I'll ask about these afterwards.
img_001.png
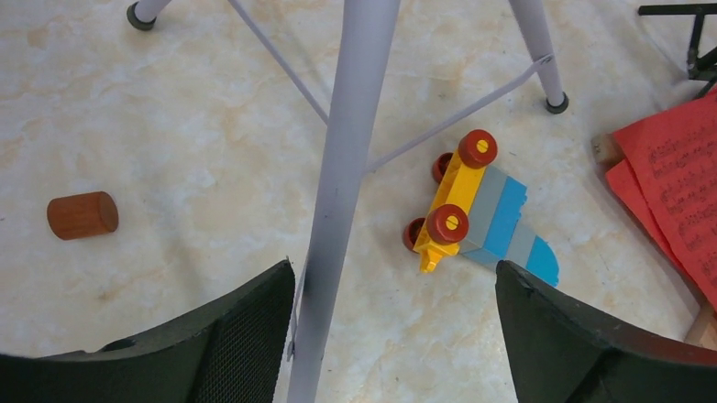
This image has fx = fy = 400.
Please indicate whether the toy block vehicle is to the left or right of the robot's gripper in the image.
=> right
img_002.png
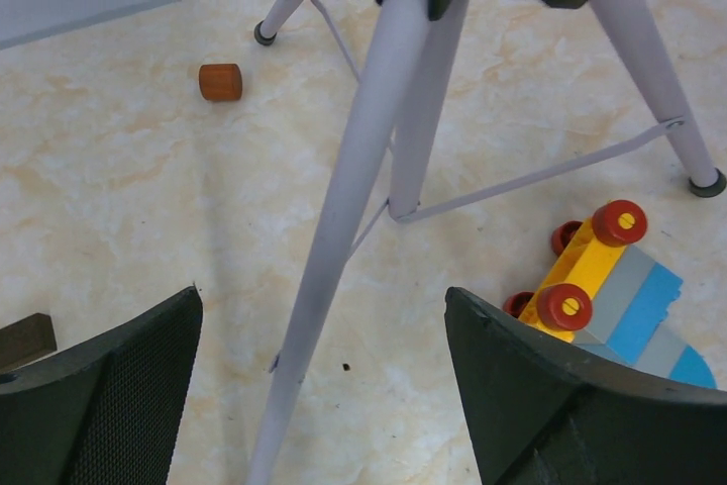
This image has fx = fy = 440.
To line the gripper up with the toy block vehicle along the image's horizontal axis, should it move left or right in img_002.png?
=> right
